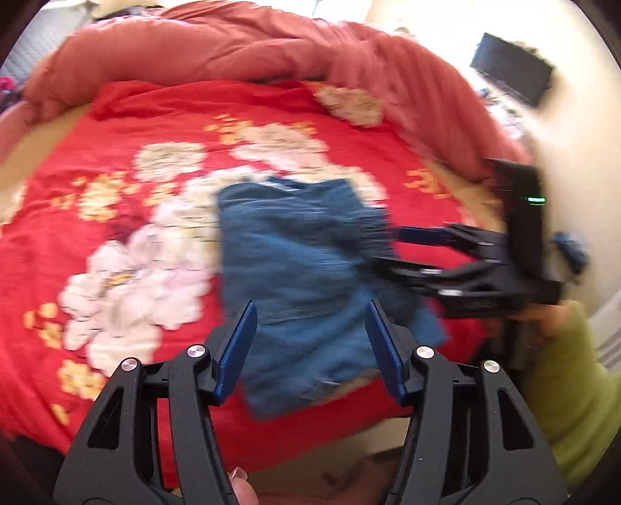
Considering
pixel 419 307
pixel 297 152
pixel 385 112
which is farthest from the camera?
pixel 385 112

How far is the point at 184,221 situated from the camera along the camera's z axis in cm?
21.8

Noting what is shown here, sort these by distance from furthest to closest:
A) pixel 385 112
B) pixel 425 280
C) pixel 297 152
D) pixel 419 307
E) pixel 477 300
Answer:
pixel 385 112, pixel 297 152, pixel 419 307, pixel 425 280, pixel 477 300

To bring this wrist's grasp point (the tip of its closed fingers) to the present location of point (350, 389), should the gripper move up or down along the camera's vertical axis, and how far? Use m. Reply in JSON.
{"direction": "down", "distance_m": 0.069}

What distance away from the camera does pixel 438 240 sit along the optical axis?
0.734 ft

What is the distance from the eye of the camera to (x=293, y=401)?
0.11m

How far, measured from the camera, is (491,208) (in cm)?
53.9

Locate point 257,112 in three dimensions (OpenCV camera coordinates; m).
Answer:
(-0.111, -0.286, 0.440)

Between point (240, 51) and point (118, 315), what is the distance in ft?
1.96

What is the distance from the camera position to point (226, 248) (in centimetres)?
16.4

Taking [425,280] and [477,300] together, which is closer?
[477,300]

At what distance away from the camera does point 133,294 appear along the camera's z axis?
14.9 cm

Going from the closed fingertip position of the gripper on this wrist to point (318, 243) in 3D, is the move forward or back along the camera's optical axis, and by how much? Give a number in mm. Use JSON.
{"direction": "forward", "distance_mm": 45}

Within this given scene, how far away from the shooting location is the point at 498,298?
11.5 centimetres

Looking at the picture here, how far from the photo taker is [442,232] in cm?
21.9

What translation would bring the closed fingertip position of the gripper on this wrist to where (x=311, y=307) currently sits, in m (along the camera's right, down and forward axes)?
(0.001, 0.002, 0.016)

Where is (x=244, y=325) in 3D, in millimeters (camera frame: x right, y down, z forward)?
(-28, 33, 97)

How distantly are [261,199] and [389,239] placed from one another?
10.9 cm

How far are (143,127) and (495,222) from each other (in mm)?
812

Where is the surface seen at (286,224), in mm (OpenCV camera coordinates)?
(-17, -17, 175)

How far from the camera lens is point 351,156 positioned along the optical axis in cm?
41.6

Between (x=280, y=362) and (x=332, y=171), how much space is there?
30.2 cm

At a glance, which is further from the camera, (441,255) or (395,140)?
(395,140)

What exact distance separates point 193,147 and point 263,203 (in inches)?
8.74

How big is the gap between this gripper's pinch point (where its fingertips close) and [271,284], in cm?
3.3

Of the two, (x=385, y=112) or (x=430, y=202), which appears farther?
(x=385, y=112)

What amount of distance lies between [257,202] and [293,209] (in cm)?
3.1
